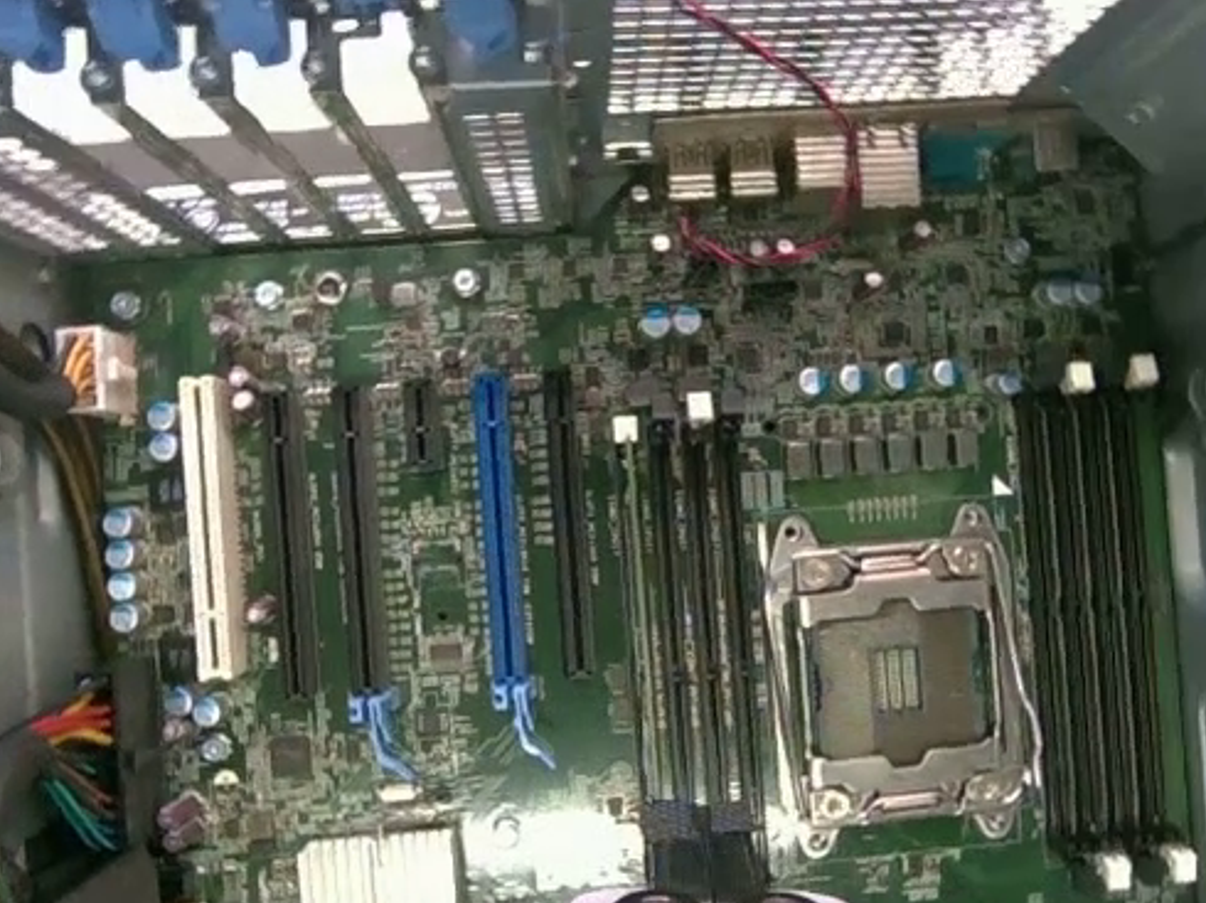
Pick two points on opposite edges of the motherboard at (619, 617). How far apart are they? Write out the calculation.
Actual span ≈ 31.0 cm
Opposite edges: (153, 661), (1167, 566)
Apparent span = √((1167 - 153)² + (661 - 566)²) = 1018 px
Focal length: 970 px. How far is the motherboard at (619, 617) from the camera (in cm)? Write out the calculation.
Distance from the camera = focal length × actual span / apparent span = 970 × 31.0 / 1018 = 29.5 cm
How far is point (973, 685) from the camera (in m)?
0.297
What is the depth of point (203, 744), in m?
0.283
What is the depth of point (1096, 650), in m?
0.300
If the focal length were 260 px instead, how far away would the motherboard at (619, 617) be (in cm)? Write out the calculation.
Distance from the camera = focal length × actual span / apparent span = 260 × 31.0 / 1018 = 7.9 cm
